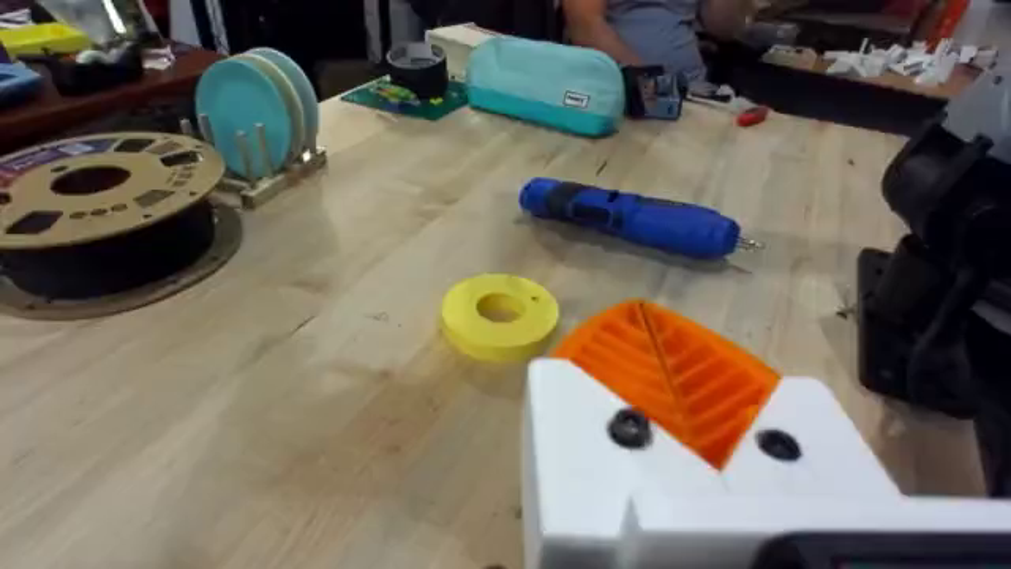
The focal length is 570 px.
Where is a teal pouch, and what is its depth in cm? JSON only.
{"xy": [548, 84], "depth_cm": 76.0}
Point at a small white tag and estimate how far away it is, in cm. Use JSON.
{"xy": [577, 100], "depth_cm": 74.7}
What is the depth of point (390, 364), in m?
0.40
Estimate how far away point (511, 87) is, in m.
0.79
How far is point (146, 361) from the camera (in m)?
0.40
